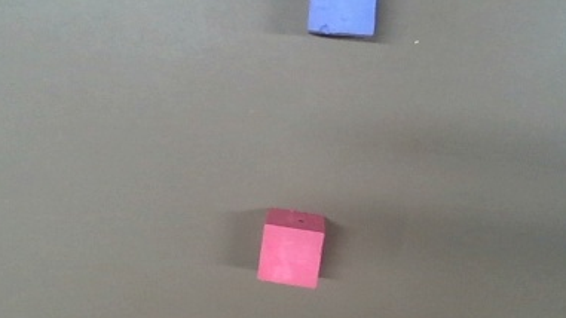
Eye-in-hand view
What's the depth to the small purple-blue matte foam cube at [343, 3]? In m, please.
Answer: Depth: 0.531 m.
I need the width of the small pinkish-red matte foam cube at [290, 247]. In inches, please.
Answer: I'd estimate 2.5 in.
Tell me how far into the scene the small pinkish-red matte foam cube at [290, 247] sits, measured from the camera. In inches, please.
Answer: Around 22.5 in.
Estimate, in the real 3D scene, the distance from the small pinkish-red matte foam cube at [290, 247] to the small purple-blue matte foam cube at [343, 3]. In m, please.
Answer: The distance is about 0.240 m.
